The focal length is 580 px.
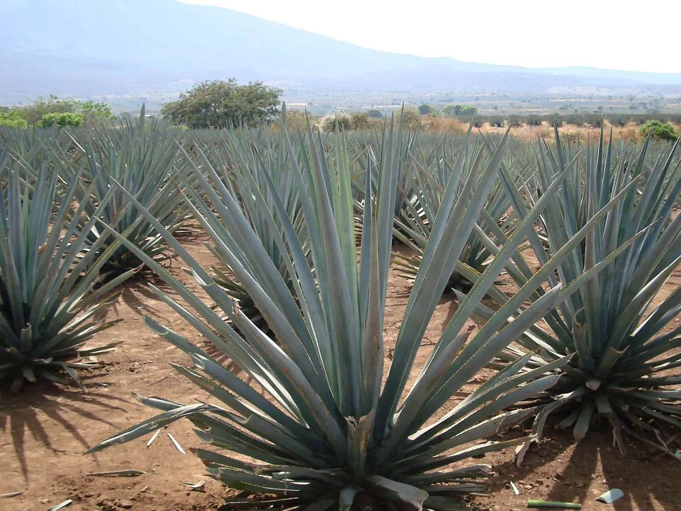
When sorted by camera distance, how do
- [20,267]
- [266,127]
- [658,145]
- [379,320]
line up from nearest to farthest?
[379,320], [20,267], [266,127], [658,145]

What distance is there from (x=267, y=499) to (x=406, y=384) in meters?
1.28

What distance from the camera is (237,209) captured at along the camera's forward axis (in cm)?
171

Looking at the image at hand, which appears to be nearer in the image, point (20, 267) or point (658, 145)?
point (20, 267)

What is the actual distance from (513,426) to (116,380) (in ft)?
6.92

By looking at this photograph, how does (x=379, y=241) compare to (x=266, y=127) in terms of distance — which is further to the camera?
(x=266, y=127)

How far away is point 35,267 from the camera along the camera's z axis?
3174mm

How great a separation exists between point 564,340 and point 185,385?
77.7 inches

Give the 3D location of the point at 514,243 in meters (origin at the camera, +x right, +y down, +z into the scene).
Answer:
(0.51, -0.03, 1.70)

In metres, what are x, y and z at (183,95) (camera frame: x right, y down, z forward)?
(-10.56, -10.79, 38.91)

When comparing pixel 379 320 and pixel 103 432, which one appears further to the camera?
pixel 103 432

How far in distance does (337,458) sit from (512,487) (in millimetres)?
753

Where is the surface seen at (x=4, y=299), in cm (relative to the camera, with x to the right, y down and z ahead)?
(-182, 24, 312)

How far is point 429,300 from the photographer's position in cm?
166

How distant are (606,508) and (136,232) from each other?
447cm

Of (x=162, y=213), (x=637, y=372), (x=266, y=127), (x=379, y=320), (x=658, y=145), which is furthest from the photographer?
(x=658, y=145)

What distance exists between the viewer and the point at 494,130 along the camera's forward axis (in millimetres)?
33125

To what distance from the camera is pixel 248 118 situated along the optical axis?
102ft

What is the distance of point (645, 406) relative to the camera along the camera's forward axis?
2.42m

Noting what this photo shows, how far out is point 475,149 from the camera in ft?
19.2

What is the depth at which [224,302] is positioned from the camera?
1.77 m

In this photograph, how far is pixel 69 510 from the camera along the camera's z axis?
2.03 meters

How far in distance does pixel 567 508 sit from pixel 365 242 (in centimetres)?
119
